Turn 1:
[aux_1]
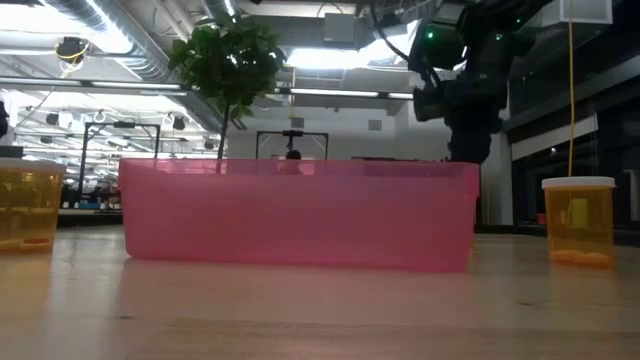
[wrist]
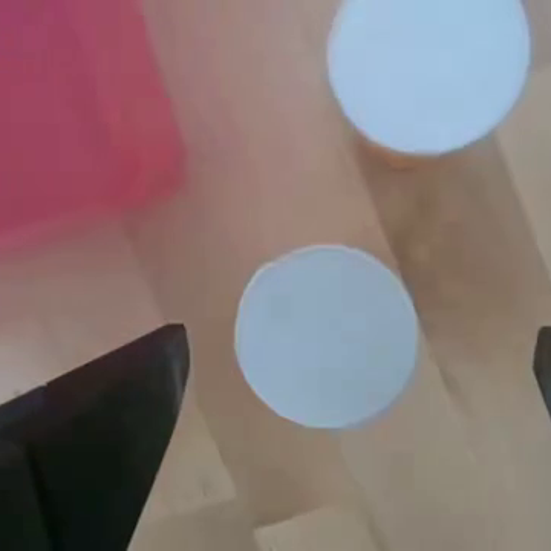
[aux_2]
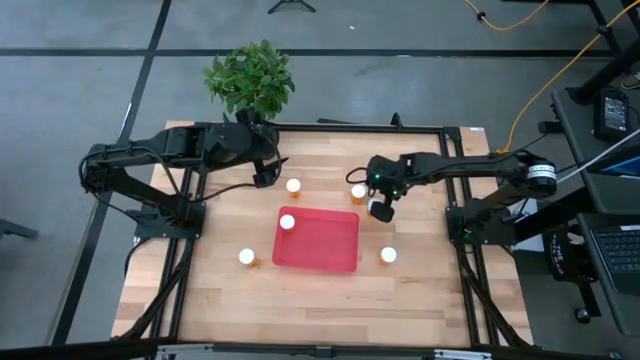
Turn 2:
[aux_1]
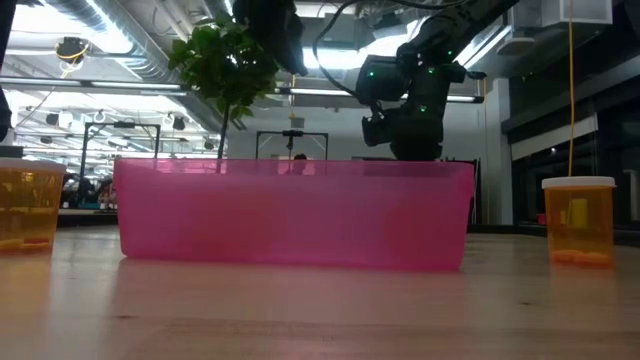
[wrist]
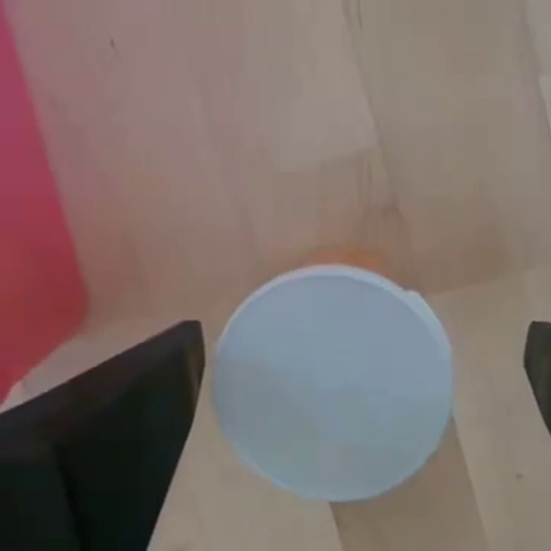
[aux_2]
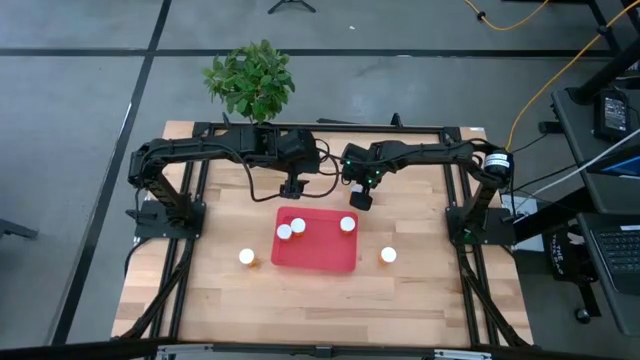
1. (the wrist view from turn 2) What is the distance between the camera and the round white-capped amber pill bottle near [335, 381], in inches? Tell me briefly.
Somewhere near 3.6 inches.
